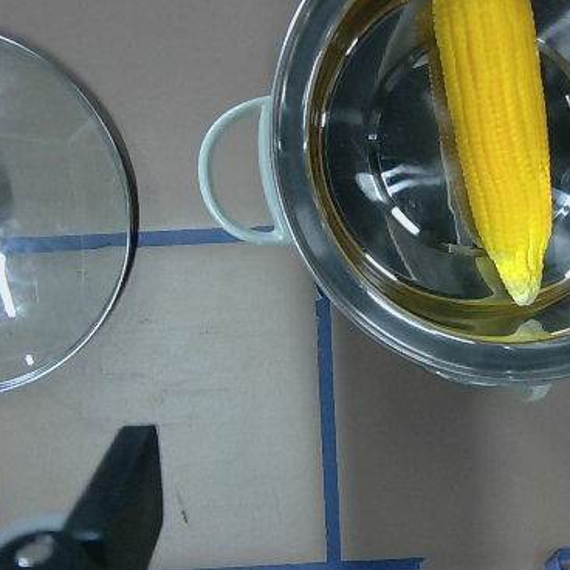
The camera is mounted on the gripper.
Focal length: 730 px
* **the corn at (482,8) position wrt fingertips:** right by 0.06 meters, then up by 0.12 meters, then forward by 0.24 meters
